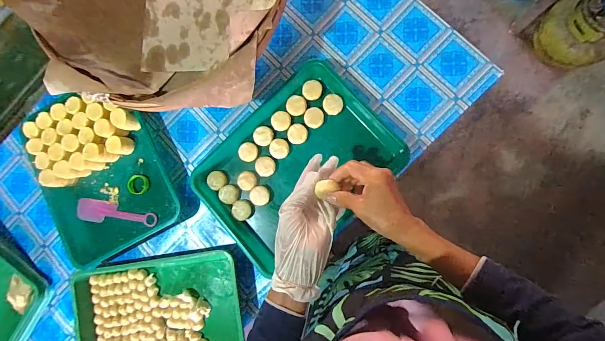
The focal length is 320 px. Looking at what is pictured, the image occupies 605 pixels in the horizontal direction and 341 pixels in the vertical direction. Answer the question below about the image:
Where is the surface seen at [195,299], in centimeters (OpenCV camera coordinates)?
(-22.4, 26.8, 67.6)

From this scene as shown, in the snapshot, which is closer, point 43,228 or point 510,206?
point 43,228

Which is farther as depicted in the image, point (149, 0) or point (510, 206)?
point (510, 206)

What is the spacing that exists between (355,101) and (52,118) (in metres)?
0.646

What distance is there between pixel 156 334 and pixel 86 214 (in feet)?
0.989

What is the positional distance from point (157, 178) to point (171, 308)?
277 millimetres

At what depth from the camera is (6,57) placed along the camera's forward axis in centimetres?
123.7

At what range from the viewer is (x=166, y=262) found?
0.687 metres

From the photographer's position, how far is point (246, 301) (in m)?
0.660

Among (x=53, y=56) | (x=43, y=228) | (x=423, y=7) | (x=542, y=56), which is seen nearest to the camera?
(x=53, y=56)

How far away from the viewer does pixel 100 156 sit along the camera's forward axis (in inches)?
27.52

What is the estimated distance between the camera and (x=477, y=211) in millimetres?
1280

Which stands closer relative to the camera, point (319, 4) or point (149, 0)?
point (149, 0)

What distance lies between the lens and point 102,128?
69.1 cm

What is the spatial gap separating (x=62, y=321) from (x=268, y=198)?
61.8 centimetres

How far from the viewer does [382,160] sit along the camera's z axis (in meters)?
0.627

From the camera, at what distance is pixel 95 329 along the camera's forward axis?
2.243 ft

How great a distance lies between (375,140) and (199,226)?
0.408 meters

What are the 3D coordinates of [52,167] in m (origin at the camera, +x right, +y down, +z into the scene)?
(-0.547, -0.006, 0.709)

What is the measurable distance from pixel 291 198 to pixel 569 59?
48.40 inches

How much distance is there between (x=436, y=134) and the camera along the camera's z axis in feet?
2.026

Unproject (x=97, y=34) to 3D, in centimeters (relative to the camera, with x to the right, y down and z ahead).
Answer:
(-38.4, -25.5, 60.7)

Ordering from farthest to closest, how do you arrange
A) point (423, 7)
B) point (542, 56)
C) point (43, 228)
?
1. point (542, 56)
2. point (43, 228)
3. point (423, 7)
